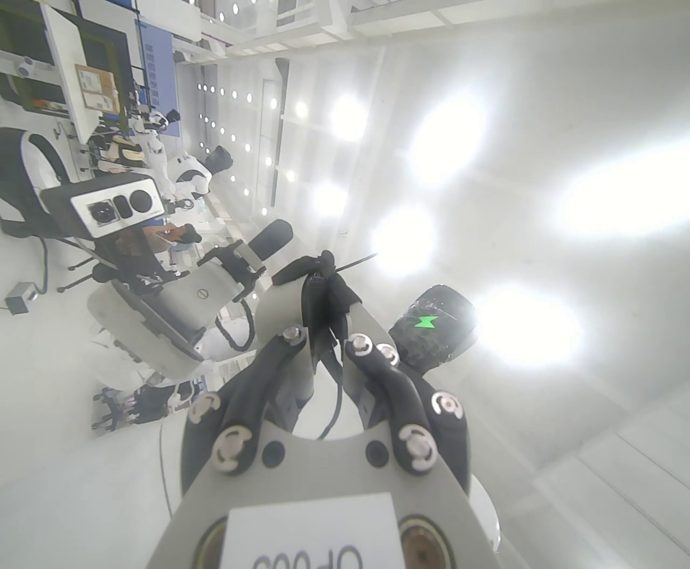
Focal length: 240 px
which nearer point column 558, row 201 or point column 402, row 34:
Point column 558, row 201
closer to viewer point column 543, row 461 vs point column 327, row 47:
Point column 543, row 461
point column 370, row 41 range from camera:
8.6 ft
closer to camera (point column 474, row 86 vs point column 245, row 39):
Point column 474, row 86
